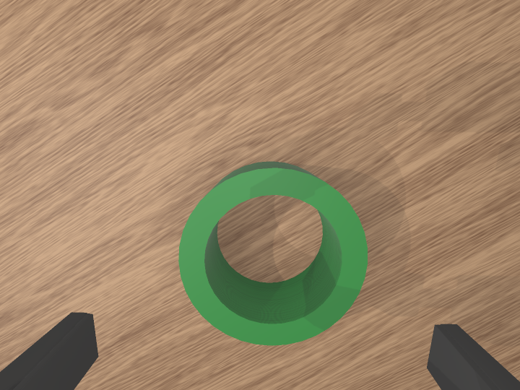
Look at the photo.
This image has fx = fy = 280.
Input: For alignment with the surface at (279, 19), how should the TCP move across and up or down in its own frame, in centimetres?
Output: 0.9 cm right, then 13.3 cm up
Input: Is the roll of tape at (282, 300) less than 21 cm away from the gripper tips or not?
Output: yes
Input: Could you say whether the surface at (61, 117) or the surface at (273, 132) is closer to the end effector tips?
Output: the surface at (273, 132)
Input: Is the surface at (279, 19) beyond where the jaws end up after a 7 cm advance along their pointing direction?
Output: yes
